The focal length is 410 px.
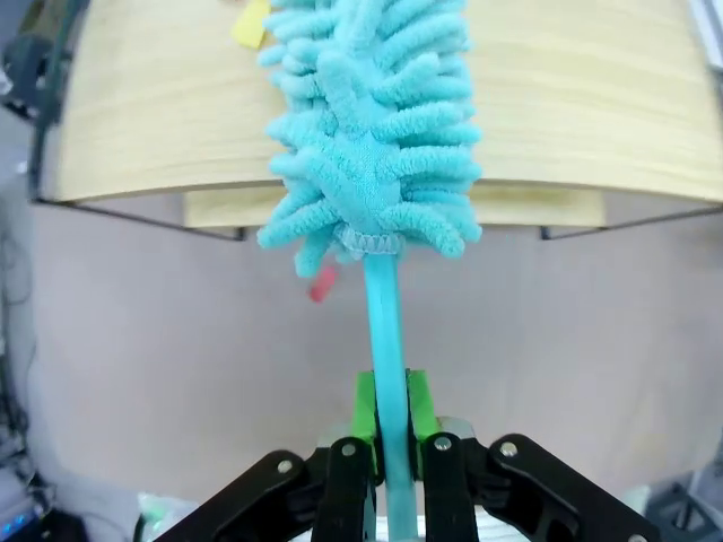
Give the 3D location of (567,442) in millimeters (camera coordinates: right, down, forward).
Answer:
(296, 240, 515)

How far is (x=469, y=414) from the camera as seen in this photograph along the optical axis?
20.39 inches

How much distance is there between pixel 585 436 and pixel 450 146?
57.1 cm

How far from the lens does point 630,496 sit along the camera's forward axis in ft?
2.077

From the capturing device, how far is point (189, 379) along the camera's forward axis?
52.8cm

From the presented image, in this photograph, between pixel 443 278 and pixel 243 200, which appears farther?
pixel 443 278

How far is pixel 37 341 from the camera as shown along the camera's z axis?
0.536m

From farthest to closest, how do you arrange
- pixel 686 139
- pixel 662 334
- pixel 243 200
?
pixel 662 334
pixel 243 200
pixel 686 139

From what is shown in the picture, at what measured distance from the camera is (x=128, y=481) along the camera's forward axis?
1.769ft

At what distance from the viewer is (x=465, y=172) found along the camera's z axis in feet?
0.370

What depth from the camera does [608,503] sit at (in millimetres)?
72

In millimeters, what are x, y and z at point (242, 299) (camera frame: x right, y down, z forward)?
(-161, 29, 522)

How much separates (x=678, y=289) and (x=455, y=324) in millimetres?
372

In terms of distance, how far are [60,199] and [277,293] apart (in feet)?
1.156

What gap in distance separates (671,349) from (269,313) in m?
0.607

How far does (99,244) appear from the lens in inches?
20.72

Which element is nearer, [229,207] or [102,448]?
[229,207]

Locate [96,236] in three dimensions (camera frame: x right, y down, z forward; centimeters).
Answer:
(-40.5, -6.2, 52.6)

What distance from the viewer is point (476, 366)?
0.516 m

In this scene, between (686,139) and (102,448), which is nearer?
(686,139)

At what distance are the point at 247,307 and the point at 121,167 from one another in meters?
0.360

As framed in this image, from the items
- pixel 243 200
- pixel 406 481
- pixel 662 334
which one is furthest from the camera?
pixel 662 334

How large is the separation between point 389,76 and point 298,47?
0.029 metres
